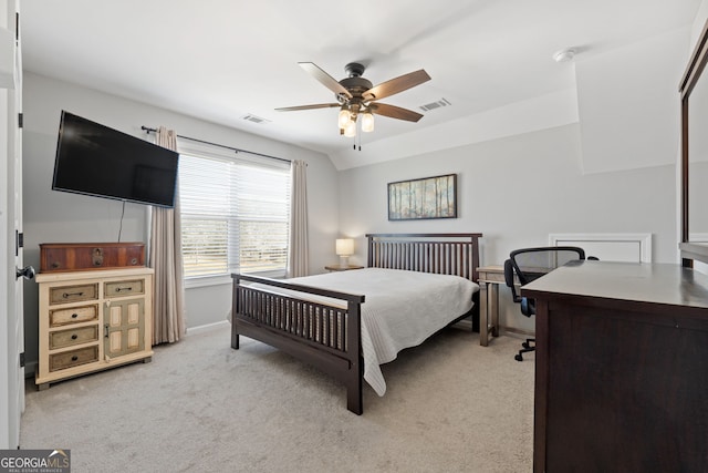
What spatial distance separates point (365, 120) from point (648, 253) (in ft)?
9.91

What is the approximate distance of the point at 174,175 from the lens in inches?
131

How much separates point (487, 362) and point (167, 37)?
3817mm

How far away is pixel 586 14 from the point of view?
2.02 metres

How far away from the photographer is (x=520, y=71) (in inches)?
107

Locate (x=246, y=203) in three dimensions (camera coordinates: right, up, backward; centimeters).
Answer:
(-152, 47, -438)

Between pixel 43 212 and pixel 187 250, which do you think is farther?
pixel 187 250

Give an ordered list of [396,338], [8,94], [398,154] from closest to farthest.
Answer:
[8,94]
[396,338]
[398,154]

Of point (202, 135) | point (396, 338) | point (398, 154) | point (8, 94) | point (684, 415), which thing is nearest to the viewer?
point (684, 415)

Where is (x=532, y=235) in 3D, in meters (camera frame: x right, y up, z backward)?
(2.11, 0.01, -3.66)

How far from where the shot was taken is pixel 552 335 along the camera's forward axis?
86cm

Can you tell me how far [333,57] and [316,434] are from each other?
2.72 metres

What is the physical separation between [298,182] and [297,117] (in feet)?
4.04

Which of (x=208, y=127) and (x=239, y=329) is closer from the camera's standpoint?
(x=239, y=329)

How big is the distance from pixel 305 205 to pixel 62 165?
2.93 metres

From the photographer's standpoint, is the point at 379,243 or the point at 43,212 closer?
the point at 43,212

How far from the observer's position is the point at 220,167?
4113 millimetres

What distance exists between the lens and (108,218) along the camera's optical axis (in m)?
3.17

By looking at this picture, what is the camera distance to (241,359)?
303 centimetres

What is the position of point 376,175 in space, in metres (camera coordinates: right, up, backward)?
(0.38, 1.01, -5.15)

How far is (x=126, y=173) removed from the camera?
2.91 m

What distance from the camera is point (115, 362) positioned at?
2.76 m

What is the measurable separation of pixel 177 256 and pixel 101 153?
1286 mm
